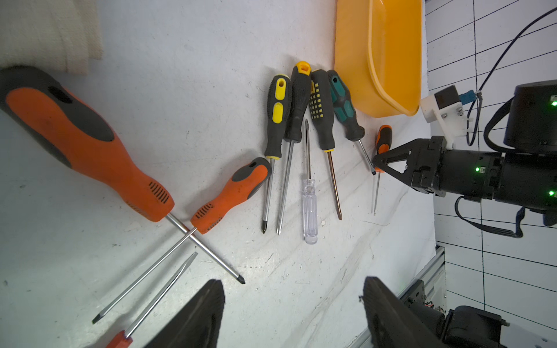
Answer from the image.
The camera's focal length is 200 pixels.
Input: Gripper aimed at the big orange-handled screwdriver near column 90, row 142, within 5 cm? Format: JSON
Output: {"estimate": false}
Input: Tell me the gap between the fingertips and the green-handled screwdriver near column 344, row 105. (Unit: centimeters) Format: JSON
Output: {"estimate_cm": 22.9}
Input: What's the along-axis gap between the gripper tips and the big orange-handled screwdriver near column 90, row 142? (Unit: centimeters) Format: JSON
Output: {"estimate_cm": 4.2}
